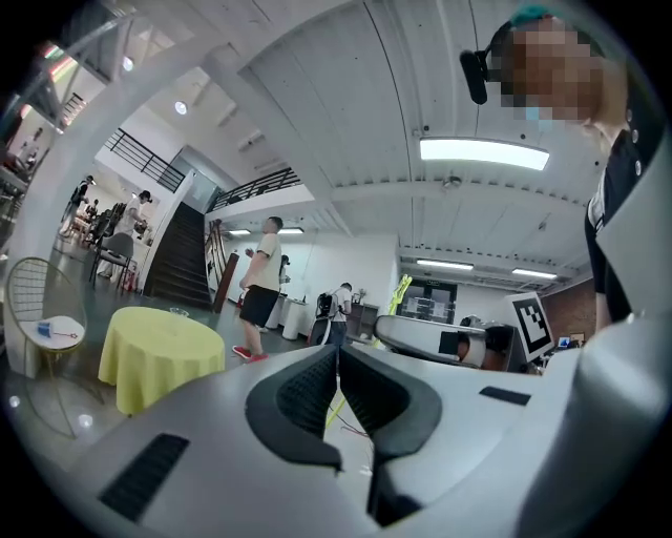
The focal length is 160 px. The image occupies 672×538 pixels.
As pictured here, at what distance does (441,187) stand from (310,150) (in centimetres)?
170.2

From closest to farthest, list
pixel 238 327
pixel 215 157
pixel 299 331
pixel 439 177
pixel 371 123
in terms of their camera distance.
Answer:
pixel 371 123, pixel 439 177, pixel 238 327, pixel 299 331, pixel 215 157

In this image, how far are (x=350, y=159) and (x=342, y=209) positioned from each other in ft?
3.315

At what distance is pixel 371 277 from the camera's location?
2.906 m

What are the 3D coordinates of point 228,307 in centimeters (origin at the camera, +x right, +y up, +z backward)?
(-273.6, -97.0, -351.9)

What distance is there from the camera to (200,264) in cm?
314.6

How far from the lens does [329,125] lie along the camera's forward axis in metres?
1.360

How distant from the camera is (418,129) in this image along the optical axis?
3.753 feet

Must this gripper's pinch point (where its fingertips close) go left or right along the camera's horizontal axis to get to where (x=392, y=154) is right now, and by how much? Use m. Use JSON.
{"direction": "right", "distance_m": 0.631}

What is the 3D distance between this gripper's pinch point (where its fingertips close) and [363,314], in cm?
264.5

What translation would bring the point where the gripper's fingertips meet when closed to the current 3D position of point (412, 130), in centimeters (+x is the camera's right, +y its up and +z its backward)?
(73.8, 141.9, -106.9)

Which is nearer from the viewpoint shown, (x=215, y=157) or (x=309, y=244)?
(x=309, y=244)

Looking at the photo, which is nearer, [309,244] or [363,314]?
[363,314]

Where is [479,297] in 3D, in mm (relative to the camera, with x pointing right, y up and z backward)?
(4330, -872, -3810)

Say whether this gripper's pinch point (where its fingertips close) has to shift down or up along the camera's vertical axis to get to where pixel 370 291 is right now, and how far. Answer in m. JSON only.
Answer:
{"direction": "down", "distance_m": 0.354}

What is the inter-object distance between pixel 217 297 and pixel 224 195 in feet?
14.933

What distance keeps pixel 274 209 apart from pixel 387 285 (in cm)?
260.8

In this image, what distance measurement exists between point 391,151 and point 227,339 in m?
3.047

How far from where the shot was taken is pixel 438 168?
1.488 m

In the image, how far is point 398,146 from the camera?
1405 millimetres

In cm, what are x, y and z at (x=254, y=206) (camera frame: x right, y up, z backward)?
(-182.7, 140.6, -318.9)

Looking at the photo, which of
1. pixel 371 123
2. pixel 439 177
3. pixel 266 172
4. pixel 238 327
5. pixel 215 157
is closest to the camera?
pixel 371 123

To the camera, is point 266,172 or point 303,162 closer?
point 303,162

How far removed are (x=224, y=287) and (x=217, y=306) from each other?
1.295 feet

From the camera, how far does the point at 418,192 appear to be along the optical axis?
175.2cm

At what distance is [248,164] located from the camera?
19.870 ft

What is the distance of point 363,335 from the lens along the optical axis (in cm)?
249.8
